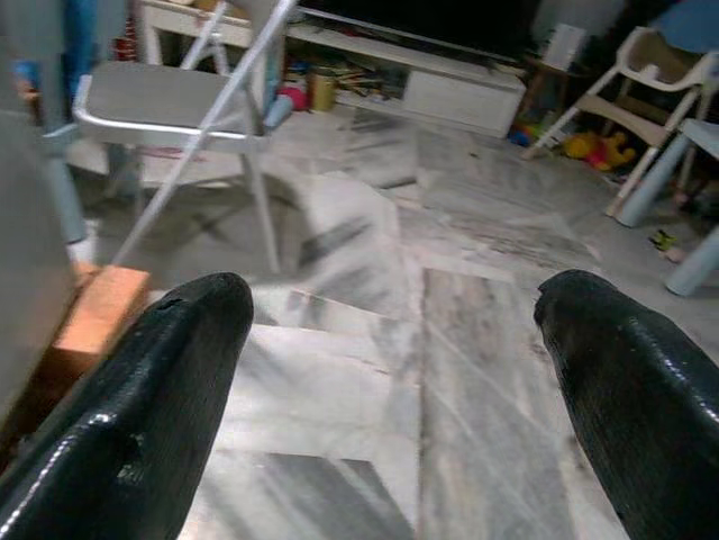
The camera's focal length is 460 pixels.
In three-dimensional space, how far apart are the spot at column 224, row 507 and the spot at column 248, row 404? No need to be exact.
19cm

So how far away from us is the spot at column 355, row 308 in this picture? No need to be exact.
114cm

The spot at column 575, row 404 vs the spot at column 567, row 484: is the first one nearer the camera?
yes

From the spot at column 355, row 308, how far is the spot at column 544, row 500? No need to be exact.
57cm

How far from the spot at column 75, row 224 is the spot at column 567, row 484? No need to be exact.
125cm

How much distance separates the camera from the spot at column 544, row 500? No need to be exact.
87cm

